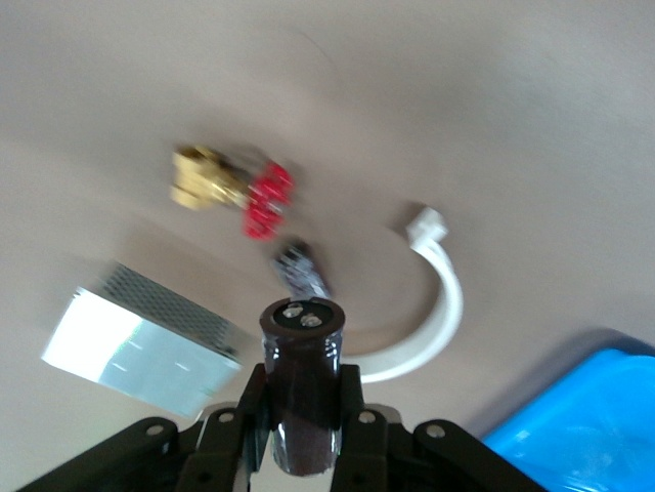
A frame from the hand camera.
Give me the range from the camera to the point at (548, 199). That's 11.3 inches.
Range to the capacitor near (300, 385)? Depth: 5.2 inches.
How much further from the camera does the point at (422, 318) appear to be than the point at (115, 15)? About 5.2 inches.
Who is nearer to the camera, the point at (321, 23) or the point at (121, 426)? Going with the point at (321, 23).
How far is the point at (281, 211) from where the picture was taken? Close to 11.4 inches.
